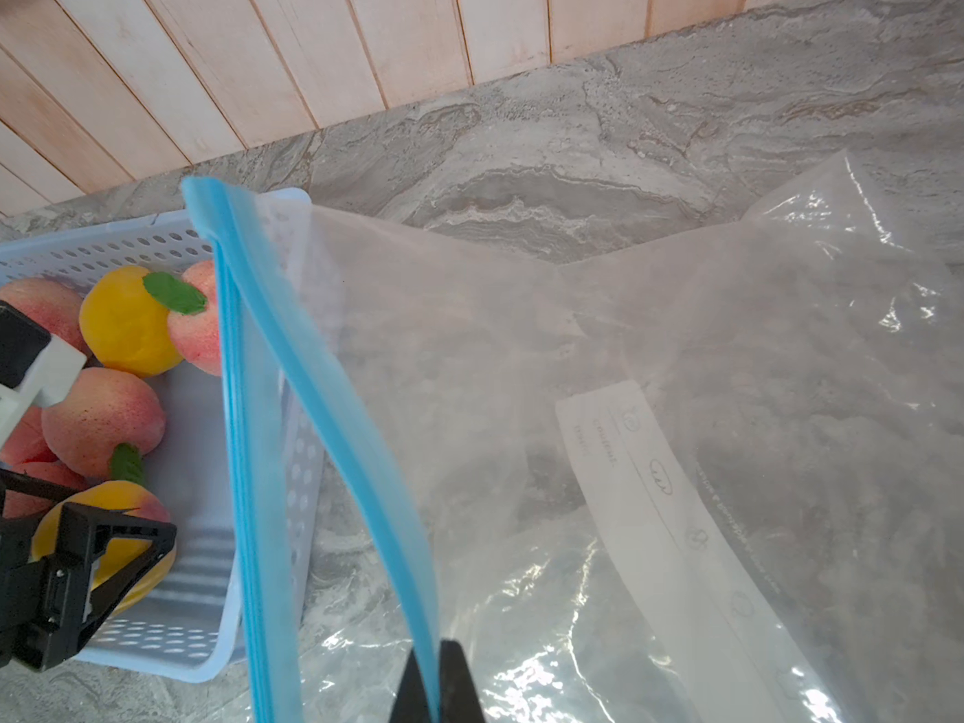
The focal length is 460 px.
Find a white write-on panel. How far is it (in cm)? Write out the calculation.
Location: (664, 558)
Endpoints: (636, 605), (733, 549)
Span in the image = √((733 − 636)² + (605 − 549)²) = 112 px
True span ≈ 5.6 cm
Distance = focal length × true span / span in the image = 460 × 5.6 / 112 = 23.0 cm
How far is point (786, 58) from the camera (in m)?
0.317
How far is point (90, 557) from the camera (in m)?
0.221
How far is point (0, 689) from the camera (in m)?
0.338
